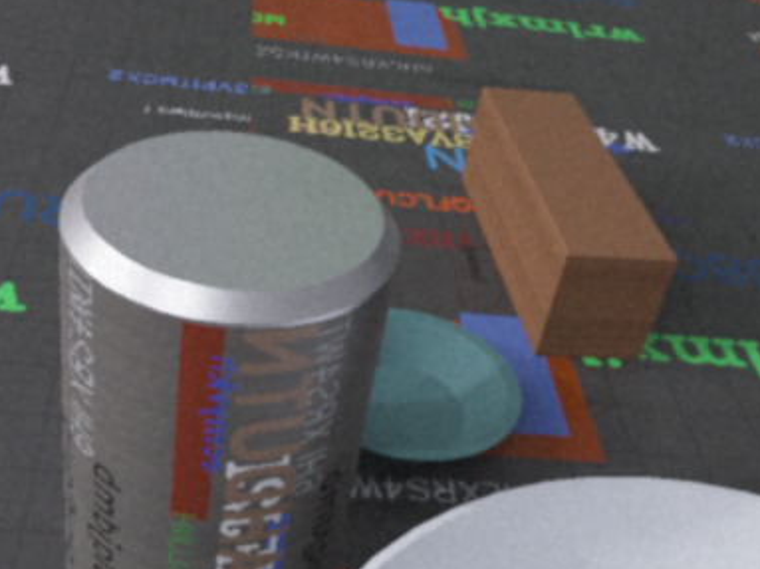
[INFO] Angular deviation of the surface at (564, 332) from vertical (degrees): 0
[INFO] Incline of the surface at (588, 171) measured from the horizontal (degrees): 0
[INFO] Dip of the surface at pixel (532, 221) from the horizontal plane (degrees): 90
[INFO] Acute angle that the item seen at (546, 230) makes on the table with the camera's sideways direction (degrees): 81
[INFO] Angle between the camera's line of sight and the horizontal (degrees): 34
